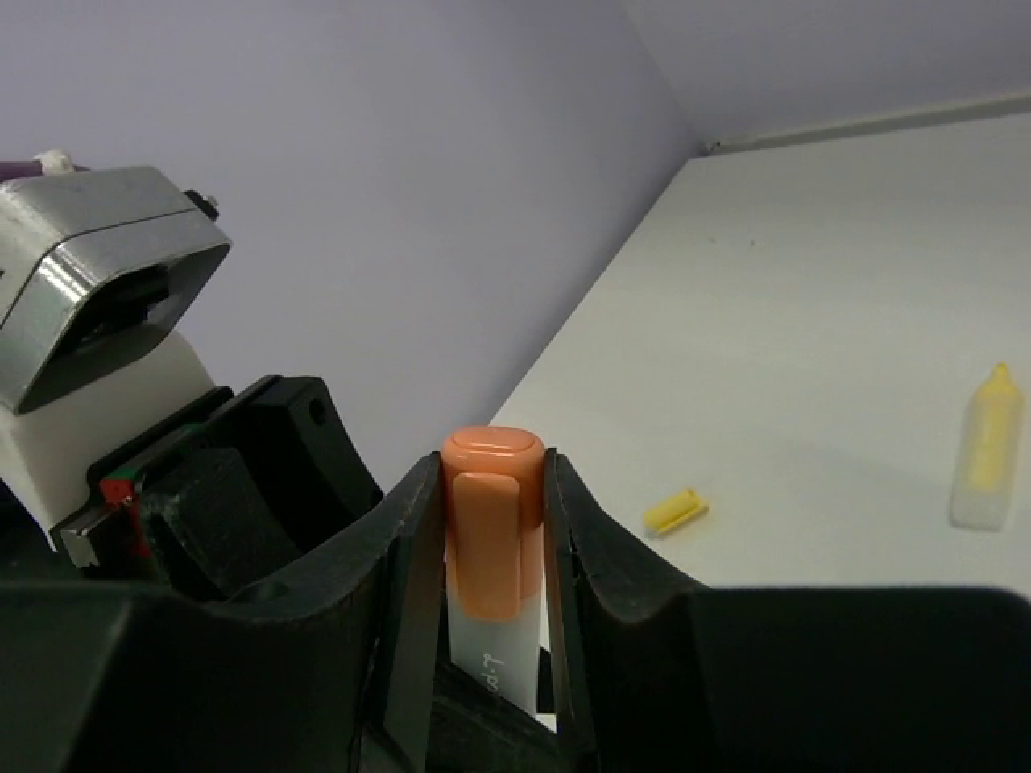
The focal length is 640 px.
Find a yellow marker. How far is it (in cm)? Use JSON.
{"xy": [685, 506], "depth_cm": 43.5}
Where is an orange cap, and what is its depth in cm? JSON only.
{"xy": [492, 462], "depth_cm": 13.6}
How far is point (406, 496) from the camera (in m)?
0.116
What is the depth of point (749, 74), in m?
0.650
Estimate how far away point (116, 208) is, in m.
0.119
